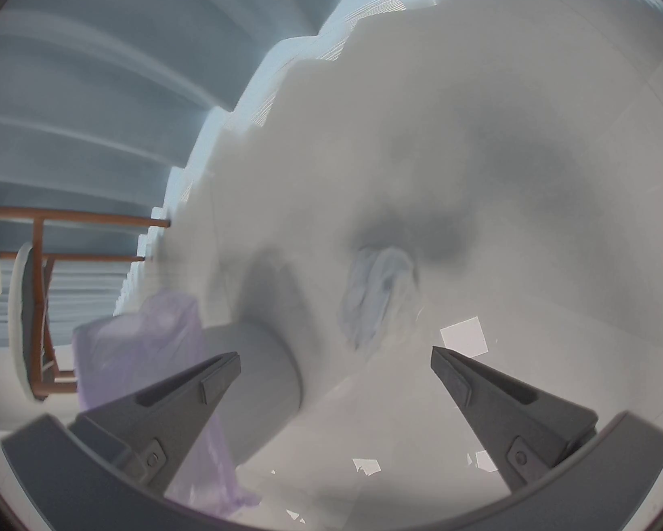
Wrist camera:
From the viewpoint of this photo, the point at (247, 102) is 37 cm away.
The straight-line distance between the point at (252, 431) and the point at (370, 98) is 43 cm.
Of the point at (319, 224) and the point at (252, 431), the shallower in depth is the point at (252, 431).
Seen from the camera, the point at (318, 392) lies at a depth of 27 cm.
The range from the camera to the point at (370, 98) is 23 cm.
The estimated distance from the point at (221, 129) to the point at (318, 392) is 58 cm.
